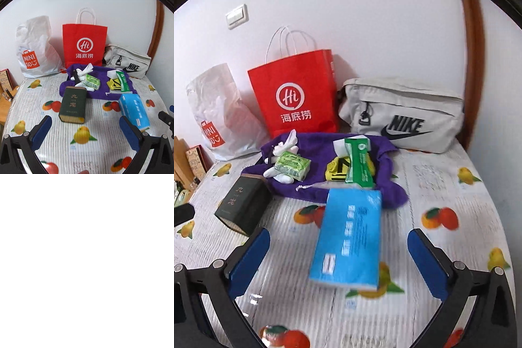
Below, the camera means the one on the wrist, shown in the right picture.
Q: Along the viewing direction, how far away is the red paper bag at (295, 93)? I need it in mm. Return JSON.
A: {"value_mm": 402}
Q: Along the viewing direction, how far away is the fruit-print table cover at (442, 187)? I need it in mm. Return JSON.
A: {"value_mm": 332}
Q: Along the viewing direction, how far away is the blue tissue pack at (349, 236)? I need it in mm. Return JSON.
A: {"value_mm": 211}
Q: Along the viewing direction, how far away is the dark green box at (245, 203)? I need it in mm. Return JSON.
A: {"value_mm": 264}
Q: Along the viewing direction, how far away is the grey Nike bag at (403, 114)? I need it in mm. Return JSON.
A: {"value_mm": 382}
